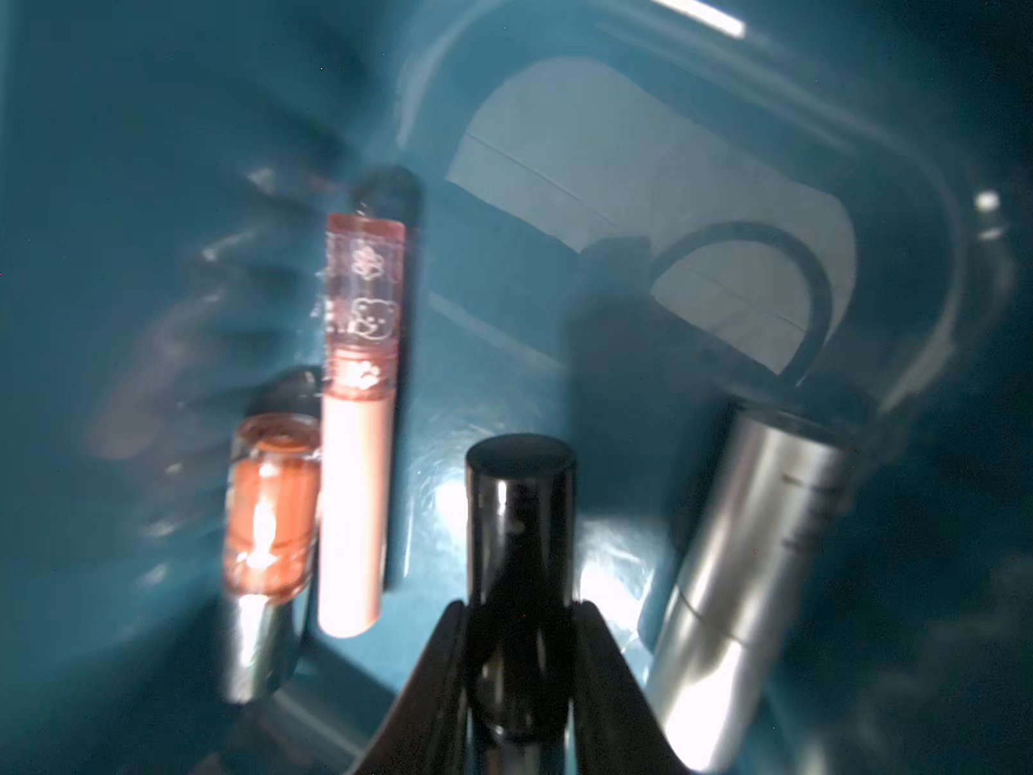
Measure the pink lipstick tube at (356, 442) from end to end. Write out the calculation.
Physical span ≈ 9.9 cm
Opposite edges: (348, 636), (366, 218)
Span in the image = √((366 − 348)² + (636 − 218)²) = 418 px
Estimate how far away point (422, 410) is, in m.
0.116
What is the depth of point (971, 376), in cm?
8.7
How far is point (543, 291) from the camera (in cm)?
10.2
